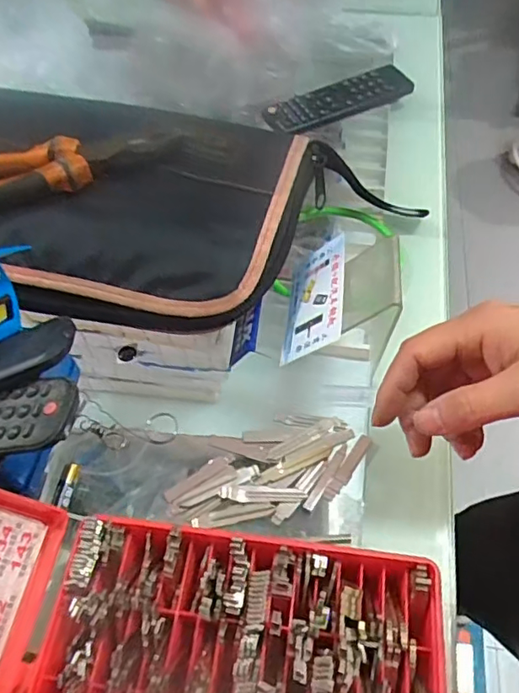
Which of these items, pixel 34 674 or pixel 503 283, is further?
pixel 503 283

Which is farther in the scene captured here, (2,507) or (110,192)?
(110,192)

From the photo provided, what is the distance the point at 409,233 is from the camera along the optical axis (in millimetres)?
467

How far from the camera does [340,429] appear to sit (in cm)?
36.0

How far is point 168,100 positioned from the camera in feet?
1.837

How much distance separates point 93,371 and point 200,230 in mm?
374

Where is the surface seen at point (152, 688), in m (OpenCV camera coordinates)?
(-0.047, 0.152, 0.247)

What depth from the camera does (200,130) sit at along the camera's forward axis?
42.2cm

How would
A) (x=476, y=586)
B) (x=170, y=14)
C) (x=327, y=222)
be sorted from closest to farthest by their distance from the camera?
1. (x=170, y=14)
2. (x=476, y=586)
3. (x=327, y=222)

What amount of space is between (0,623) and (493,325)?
0.277m

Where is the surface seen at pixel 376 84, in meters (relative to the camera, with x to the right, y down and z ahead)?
(0.111, -0.249, 0.529)

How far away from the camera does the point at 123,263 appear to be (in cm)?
37.2

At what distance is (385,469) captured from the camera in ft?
1.169

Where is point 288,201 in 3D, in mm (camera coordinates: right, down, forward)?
(21, -104, 402)

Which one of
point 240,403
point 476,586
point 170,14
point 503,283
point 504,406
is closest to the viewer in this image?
point 504,406

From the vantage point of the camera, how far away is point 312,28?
492 mm

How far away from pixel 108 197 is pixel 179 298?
9.6cm

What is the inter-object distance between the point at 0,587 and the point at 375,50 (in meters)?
0.508

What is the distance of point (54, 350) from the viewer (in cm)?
31.1

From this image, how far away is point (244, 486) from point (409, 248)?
249 mm

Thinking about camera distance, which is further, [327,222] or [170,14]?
[327,222]

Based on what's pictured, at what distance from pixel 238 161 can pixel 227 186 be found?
0.027 m

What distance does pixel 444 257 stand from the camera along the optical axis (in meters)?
0.463
